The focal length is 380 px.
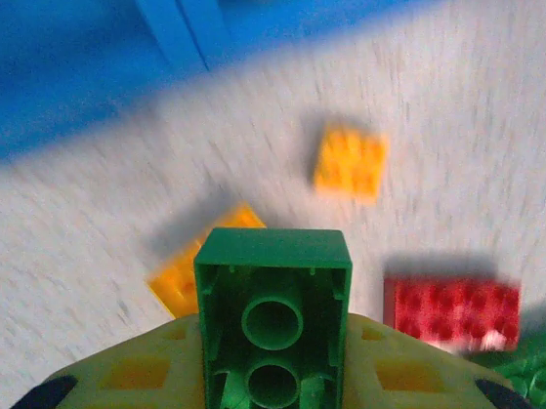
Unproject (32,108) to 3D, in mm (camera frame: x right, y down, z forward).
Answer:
(-95, -38, 147)

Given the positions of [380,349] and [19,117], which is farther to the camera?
[19,117]

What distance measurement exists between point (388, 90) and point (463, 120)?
0.044 m

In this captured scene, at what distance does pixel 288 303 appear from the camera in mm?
73

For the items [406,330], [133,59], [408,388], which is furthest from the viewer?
[406,330]

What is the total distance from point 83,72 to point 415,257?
18.3 cm

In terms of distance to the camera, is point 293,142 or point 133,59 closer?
point 133,59

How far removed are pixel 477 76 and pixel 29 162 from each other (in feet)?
0.804

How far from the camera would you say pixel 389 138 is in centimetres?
20.4

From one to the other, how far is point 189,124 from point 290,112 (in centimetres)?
5.4

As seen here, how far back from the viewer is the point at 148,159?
20.3cm

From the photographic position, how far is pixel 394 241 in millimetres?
209

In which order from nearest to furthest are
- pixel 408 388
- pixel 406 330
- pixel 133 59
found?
pixel 408 388 < pixel 133 59 < pixel 406 330

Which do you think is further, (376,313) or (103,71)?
(376,313)

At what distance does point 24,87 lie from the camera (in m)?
0.145

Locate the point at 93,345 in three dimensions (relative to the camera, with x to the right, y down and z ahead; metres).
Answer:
(-0.100, 0.078, 0.209)

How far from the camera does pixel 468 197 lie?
0.207m

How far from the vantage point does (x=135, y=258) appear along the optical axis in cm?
20.6

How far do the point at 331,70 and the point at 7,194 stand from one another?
187 mm

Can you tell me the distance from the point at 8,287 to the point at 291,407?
19.2cm

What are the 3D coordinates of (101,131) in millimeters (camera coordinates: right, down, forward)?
(-92, -39, 201)

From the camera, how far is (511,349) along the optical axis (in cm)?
20.5

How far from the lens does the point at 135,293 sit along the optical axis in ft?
0.682
